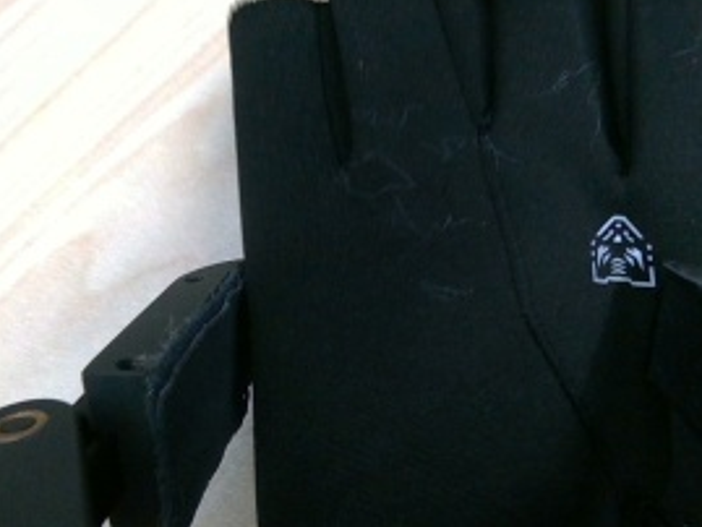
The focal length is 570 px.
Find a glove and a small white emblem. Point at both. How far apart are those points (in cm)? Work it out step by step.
Glove: at (491, 150), depth ≈ 10.2 cm
Small white emblem: at (622, 254), depth ≈ 9.8 cm
Offset in the image plane ≈ 2.9 cm
Depth offset = 10.2 - 9.8 = 0.4 cm
Total distance = √(offset in the image plane² + depth offset²) = √(2.9² + 0.4²) = 2.9 cm
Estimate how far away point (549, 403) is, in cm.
9.2
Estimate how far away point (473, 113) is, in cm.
10.6
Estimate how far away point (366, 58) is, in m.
0.106
